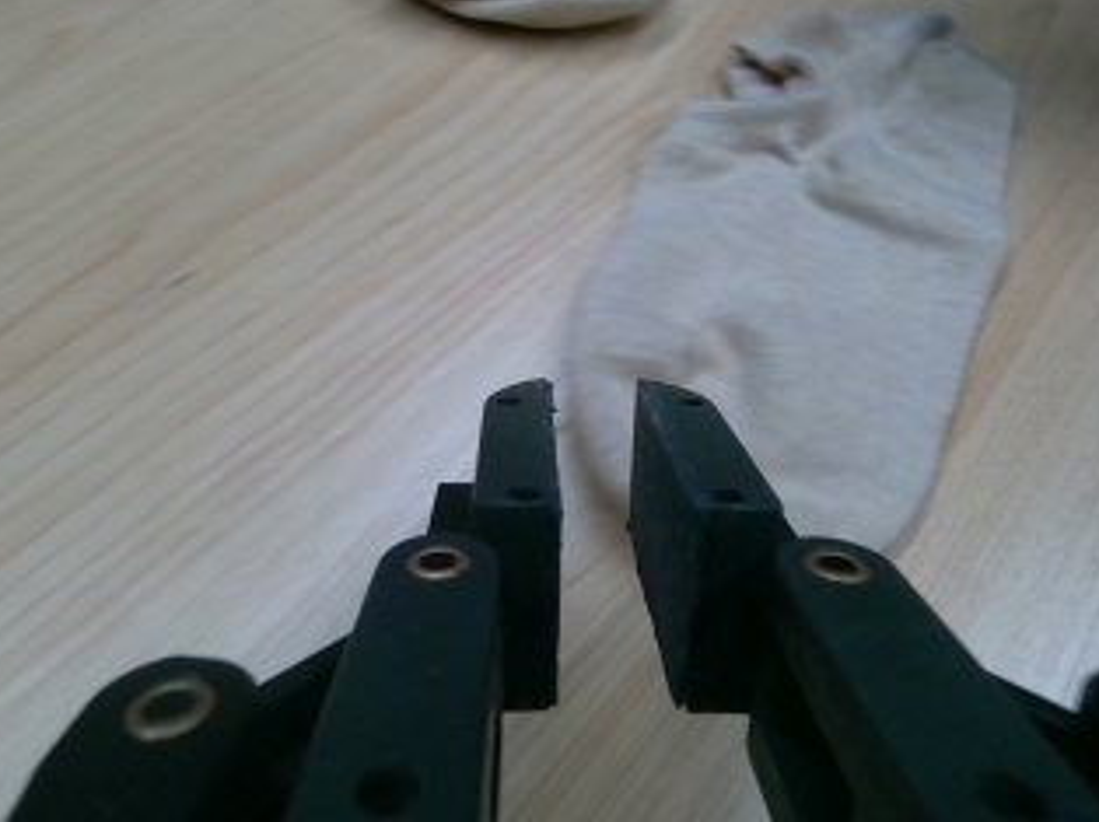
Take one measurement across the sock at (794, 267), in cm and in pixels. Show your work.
Actual size: about 8.2 cm
Edges: (627, 214), (977, 326)
Size in pixels = sqrt((977 - 627)^2 + (326 - 214)^2) = 367 px
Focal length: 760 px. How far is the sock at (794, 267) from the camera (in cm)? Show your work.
Depth = focal length * actual size / size in pixels = 760 * 8.2 / 367 = 17.0 cm
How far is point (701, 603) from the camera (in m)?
0.077
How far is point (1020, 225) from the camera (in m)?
0.183
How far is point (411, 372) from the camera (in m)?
0.161
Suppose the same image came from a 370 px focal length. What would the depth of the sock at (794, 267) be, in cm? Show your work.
Depth = focal length * actual size / size in pixels = 370 * 8.2 / 367 = 8.3 cm
